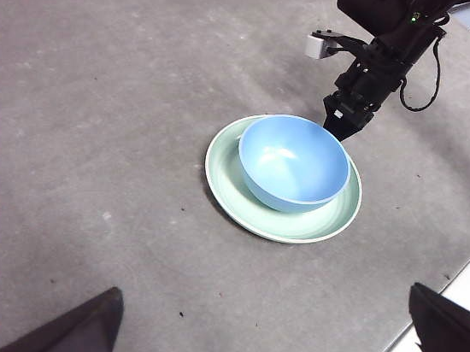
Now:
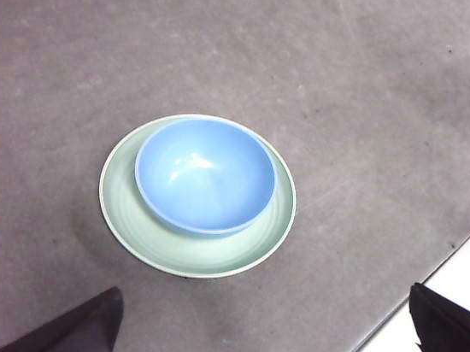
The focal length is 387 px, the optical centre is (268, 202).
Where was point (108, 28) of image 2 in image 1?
[108, 69]
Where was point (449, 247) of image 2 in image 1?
[444, 278]
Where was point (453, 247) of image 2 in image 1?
[448, 278]
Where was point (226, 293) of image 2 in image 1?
[224, 330]
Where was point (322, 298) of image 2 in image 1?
[319, 334]
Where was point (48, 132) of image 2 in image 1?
[48, 172]
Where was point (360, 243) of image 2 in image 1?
[356, 276]
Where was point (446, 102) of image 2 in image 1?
[436, 134]
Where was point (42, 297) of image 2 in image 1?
hidden
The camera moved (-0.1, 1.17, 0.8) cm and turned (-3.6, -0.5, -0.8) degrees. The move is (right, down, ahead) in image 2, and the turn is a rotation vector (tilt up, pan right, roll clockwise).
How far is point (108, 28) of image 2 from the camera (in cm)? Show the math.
In image 1: (108, 69)
Lens distortion: small
With the camera's turn undone = (108, 69) rotated by (3.6, 0.5, 0.8) degrees = (110, 39)
Parallax in y = 39 − 28 = 11 px
Pixels from centre = 39 − 202 = -163 px
Depth = (focal length × move down − pixels from centre × move ahead) ÷ parallax = (387 × 1.17 − (-163) × 0.8) ÷ 11 = (452.79 − (-130.4)) ÷ 11 = 583.19 ÷ 11 = 53.0 cm
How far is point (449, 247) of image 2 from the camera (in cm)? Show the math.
In image 1: (444, 278)
Lens distortion: small
With the camera's turn undone = (444, 278) rotated by (3.6, 0.5, 0.8) degrees = (445, 256)
Parallax in y = 256 − 247 = 9 px, too small to triangulate
Depth ≈ 47.1 cm
